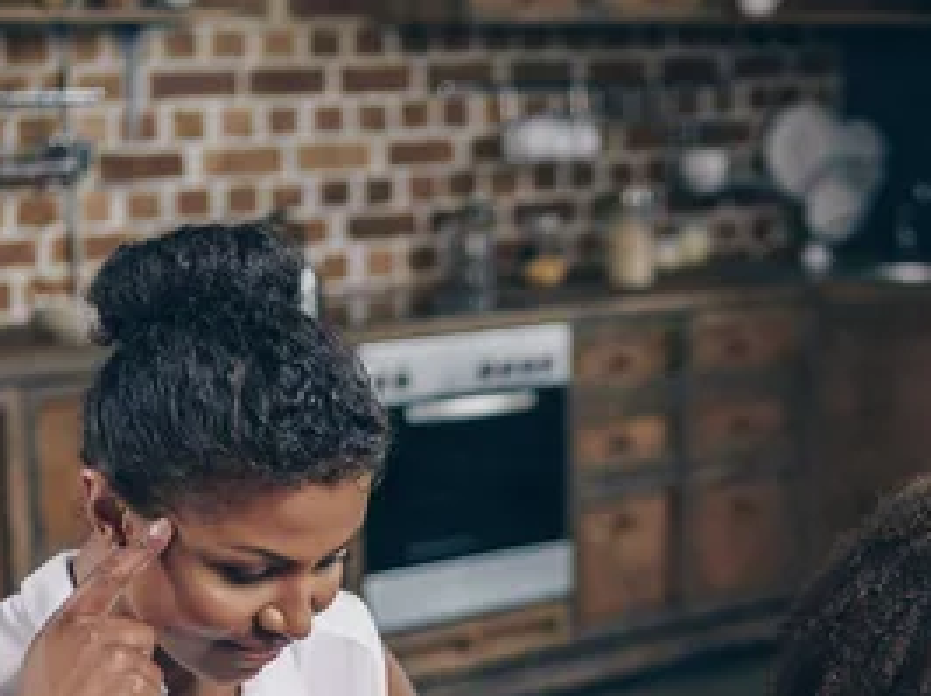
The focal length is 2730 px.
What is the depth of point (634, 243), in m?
6.719
